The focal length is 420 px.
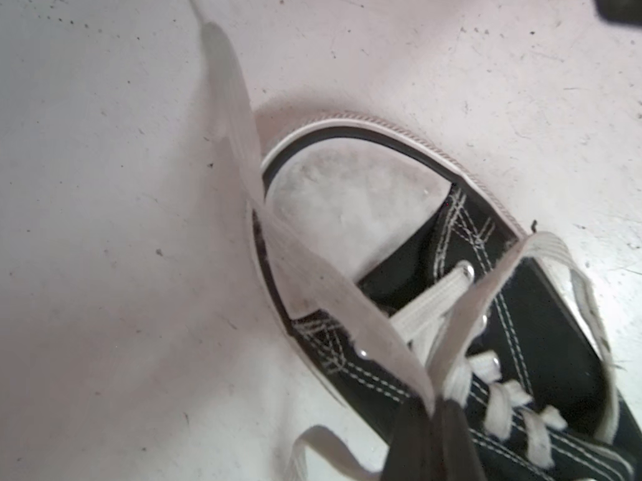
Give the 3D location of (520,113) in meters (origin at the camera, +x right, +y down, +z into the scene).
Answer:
(0.088, -0.053, 0.168)

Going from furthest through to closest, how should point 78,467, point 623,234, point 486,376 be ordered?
point 78,467 > point 623,234 > point 486,376

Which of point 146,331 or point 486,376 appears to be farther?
point 146,331

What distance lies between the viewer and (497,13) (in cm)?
16.9

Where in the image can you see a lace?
(302, 272)

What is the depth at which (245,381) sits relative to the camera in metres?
0.18

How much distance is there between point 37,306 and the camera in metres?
0.19

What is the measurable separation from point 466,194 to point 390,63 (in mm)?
68

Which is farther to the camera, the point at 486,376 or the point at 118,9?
the point at 118,9

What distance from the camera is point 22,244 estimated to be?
0.611ft

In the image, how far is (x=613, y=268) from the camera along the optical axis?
166mm

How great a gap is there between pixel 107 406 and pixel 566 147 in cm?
20.6

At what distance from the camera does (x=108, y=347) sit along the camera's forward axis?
0.18m

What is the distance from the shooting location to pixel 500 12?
0.17m

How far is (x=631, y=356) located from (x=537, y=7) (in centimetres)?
15.7

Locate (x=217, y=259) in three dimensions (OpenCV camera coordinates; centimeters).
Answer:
(-3.7, 0.6, 18.0)

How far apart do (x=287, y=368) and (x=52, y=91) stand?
0.437ft

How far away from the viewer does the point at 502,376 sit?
137 mm
